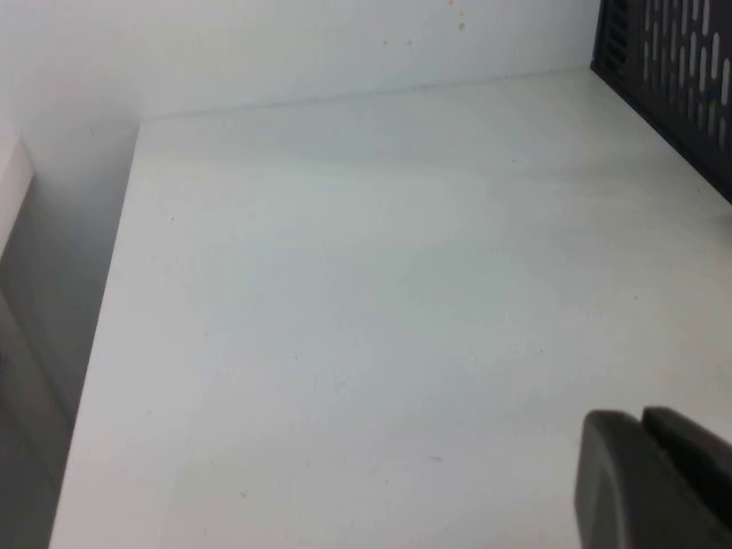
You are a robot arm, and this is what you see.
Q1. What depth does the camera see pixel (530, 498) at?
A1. 32.4 centimetres

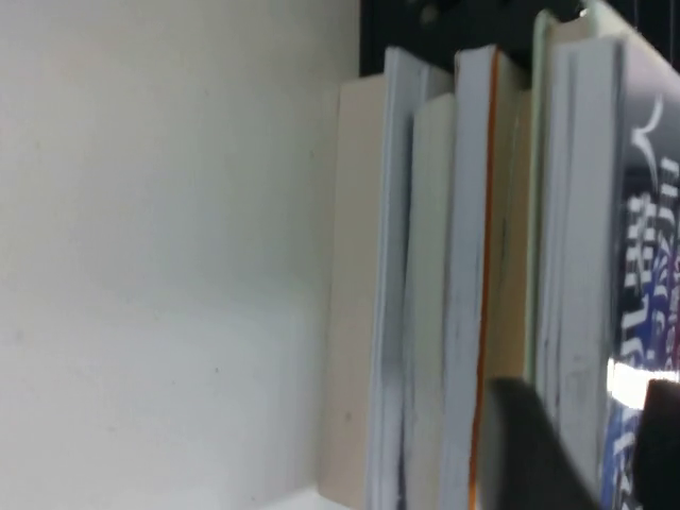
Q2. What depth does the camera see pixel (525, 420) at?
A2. 9.3 centimetres

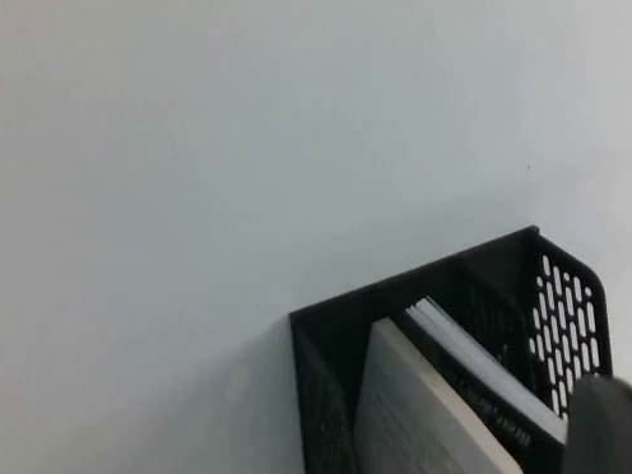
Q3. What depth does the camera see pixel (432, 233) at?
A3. 70.0 centimetres

